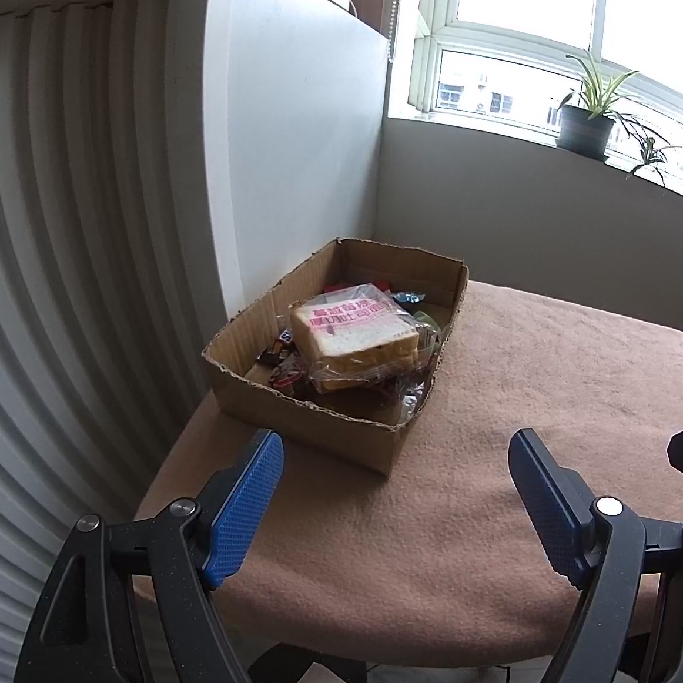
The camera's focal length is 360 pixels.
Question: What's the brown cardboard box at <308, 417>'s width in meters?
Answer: 0.178

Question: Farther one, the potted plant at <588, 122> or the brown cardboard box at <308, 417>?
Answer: potted plant

